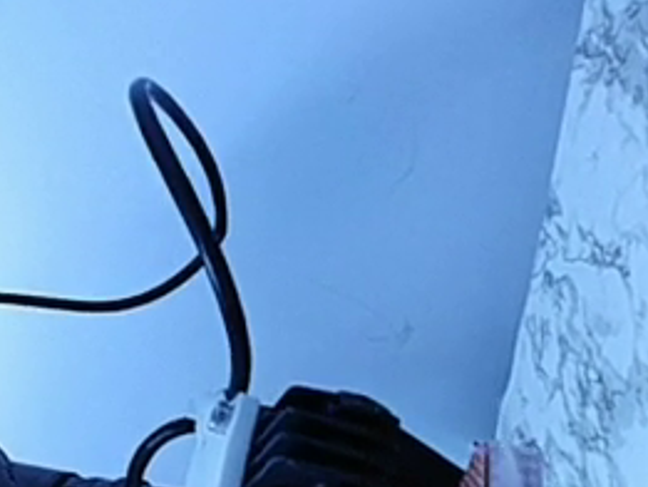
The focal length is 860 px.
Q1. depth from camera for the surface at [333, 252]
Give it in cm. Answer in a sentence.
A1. From where the picture was taken, the surface at [333, 252] is about 71.2 cm away.

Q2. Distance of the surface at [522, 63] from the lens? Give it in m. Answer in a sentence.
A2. The range from the camera to the surface at [522, 63] is 0.651 m.

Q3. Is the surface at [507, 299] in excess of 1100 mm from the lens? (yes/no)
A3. No.

